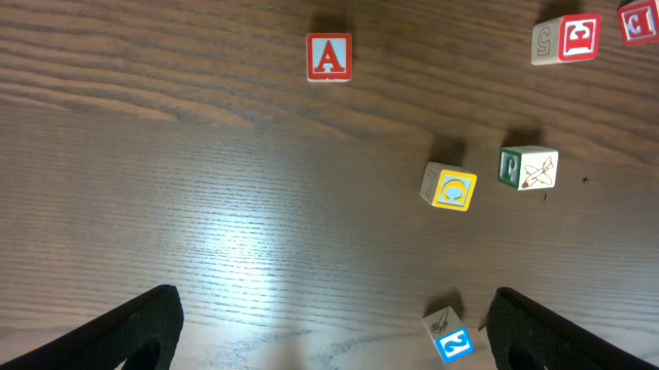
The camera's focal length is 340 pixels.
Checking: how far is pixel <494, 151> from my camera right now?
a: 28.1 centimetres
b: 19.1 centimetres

a

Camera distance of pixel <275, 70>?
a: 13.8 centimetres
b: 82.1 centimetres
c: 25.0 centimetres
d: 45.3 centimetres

c

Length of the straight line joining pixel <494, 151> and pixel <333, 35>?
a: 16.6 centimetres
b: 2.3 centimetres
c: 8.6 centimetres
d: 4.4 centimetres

a

